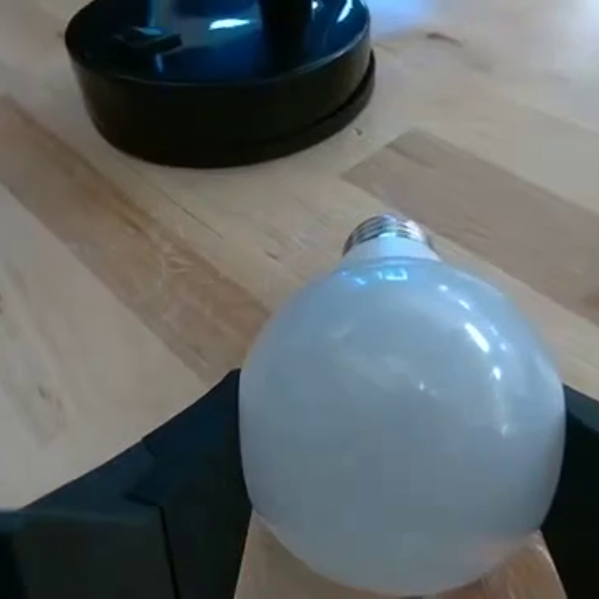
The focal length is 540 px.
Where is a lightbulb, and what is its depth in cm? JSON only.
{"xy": [405, 413], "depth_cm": 7.3}
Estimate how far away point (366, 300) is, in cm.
7.9
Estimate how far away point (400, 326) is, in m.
0.076
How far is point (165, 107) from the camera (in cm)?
19.1
